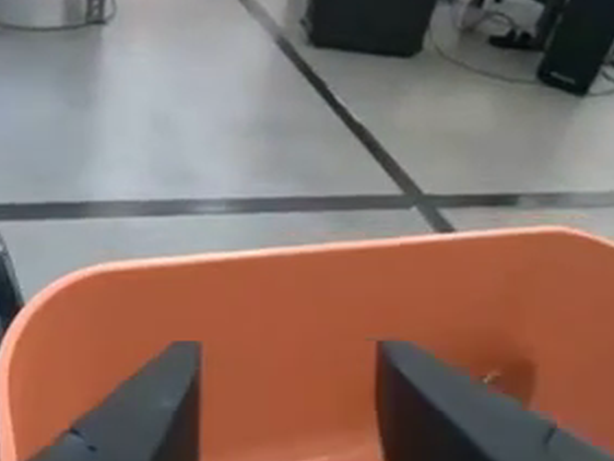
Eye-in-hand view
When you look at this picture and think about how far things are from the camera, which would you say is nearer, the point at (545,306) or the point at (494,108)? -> point at (545,306)
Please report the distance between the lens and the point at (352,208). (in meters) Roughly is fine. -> 2.1
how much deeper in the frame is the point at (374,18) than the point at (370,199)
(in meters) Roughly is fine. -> 1.0
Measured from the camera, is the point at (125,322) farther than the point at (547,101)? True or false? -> False
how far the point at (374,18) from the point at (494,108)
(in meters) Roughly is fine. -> 0.6
